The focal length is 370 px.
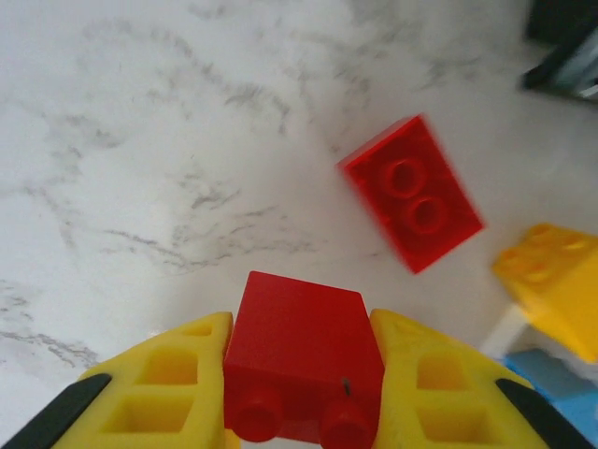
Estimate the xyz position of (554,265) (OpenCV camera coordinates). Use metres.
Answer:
(0.095, 0.016, 0.134)

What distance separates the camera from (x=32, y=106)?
0.132m

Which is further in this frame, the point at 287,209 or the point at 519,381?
the point at 287,209

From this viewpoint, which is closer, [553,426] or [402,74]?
[553,426]

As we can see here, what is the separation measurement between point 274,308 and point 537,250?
4.70 inches

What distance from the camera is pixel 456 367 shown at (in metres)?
0.066

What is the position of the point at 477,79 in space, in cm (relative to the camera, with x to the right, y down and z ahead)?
(7.2, -5.7, 14.5)

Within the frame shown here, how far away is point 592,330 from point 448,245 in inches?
2.53

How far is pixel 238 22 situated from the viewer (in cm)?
13.3

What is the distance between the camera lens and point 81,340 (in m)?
0.150

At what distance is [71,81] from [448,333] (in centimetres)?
18.5

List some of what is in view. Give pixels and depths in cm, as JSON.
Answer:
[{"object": "held red brick", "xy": [301, 360], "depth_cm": 6.4}, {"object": "loose red brick", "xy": [411, 191], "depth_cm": 12.7}]

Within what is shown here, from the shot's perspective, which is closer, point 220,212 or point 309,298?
point 309,298

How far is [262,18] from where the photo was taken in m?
0.133

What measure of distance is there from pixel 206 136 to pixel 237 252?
0.047 m

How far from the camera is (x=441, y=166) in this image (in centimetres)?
12.6

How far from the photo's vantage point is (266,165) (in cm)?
14.4

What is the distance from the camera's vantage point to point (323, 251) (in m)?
0.153
